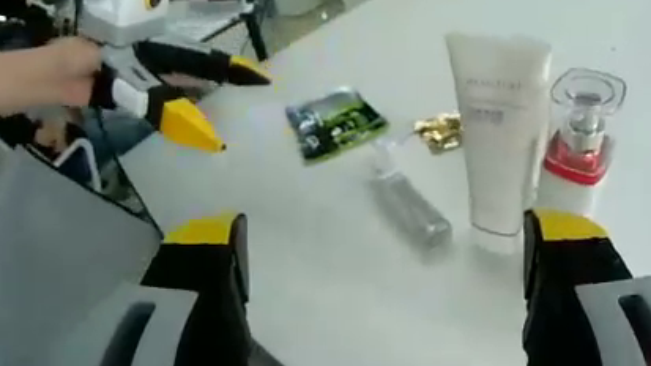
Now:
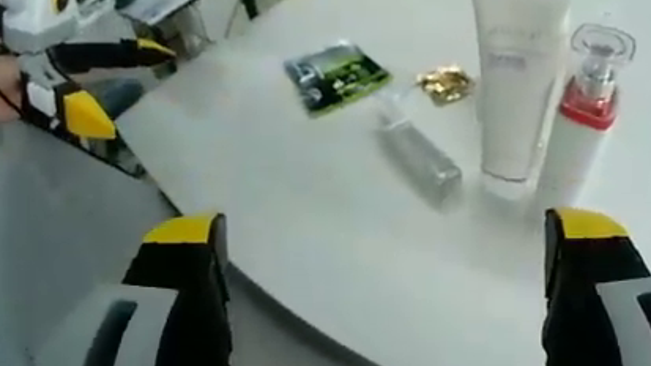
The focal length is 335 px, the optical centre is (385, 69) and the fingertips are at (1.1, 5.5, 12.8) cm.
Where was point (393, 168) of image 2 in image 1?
[386, 220]
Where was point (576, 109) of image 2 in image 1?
[561, 165]
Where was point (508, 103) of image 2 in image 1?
[490, 157]
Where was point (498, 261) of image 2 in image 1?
[486, 317]
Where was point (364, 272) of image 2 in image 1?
[348, 324]
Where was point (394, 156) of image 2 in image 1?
[387, 208]
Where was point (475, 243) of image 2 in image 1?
[463, 300]
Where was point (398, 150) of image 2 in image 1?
[389, 202]
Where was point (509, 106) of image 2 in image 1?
[492, 160]
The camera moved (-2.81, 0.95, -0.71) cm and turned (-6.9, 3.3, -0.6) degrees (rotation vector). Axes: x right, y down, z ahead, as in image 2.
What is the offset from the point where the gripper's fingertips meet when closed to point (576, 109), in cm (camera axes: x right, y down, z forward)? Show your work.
Same point in image 1: (561, 165)
Lens distortion: too large to triangulate
Estimated depth ≈ 17.3 cm
Right of the camera ≈ 11.2 cm
Down from the camera ≈ 2.4 cm
Offset = (right, down, depth) − fingertips = (11.2, 2.4, 17.3) − (1.1, 5.5, 12.8) = (10.1, -3.1, 4.5) cm
Between the fingers? no
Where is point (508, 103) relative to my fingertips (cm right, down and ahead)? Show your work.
Same point in image 1: (490, 157)
Lens distortion: small
With the camera's turn undone = (490, 157) rotated by (6.9, -3.3, 0.6) degrees = (466, 115)
Parallax in x = 466 − 508 = -42 px
Pixels from centre = 466 − 385 = 81 px
Depth = (focal length × move right − pixels from centre × move ahead) ÷ parallax = (335 × (-2.81) − 81 × (-0.71)) ÷ (-42) = (-941.35 − (-57.51)) ÷ (-42) = -883.84 ÷ (-42) = 21.0 cm
Right of the camera ≈ 8.1 cm
Down from the camera ≈ 2.2 cm
Offset = (right, down, depth) − fingertips = (8.1, 2.2, 21.0) − (1.1, 5.5, 12.8) = (7.0, -3.3, 8.2) cm
Between the fingers? no
